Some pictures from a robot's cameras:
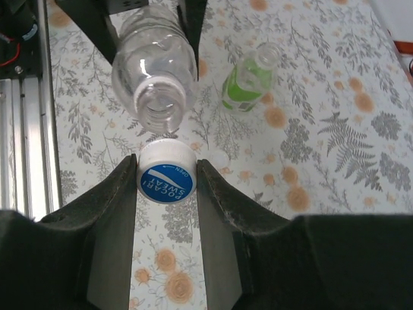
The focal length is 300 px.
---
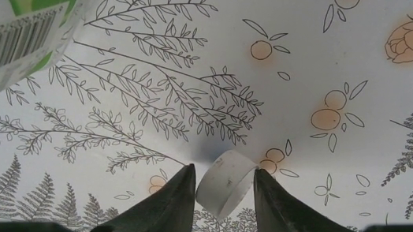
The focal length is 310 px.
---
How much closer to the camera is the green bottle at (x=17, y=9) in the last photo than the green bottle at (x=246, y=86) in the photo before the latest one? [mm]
365
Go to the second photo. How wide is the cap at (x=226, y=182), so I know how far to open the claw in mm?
31
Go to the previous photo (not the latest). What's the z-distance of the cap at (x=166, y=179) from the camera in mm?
139
